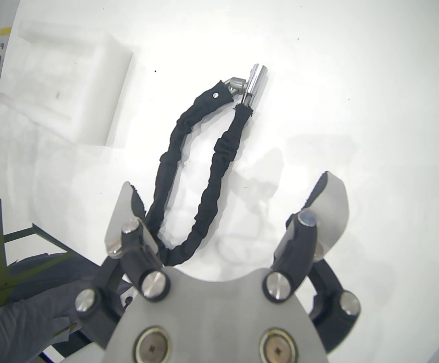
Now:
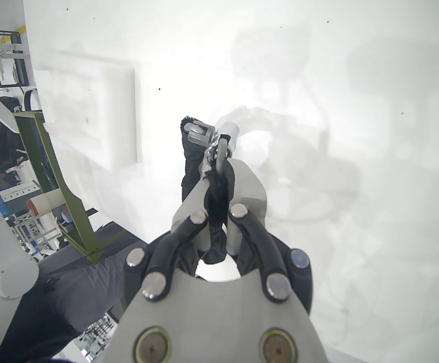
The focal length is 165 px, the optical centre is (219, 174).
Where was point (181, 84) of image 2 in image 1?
[179, 69]
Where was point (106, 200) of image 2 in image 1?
[43, 200]
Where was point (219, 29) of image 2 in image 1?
[221, 33]
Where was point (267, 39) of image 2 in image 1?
[256, 44]
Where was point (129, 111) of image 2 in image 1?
[115, 87]
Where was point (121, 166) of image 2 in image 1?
[87, 141]
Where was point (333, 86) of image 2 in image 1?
[302, 79]
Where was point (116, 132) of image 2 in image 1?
[96, 101]
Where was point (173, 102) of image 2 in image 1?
[167, 84]
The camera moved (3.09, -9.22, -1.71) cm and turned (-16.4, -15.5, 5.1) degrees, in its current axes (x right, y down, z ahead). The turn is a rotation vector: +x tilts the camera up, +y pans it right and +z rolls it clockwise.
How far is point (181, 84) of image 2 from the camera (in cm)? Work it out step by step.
Match in image 1: (179, 69)
Lens distortion: small
Without the rotation = (179, 69) rotated by (16.4, 15.5, -5.1) degrees = (207, -4)
Parallax in y = -4 − 84 = -88 px
Pixels from centre = -4 − 174 = -178 px
Depth = (focal length × move down − pixels from centre × move ahead) ÷ parallax = (165 × (-9.22) − (-178) × (-1.71)) ÷ (-88) = (-1521.3 − 304.38) ÷ (-88) = -1825.68 ÷ (-88) = 20.7 cm
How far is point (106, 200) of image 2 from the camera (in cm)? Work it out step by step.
Match in image 1: (43, 200)
Lens distortion: too large to triangulate
Estimated depth ≈ 42.7 cm
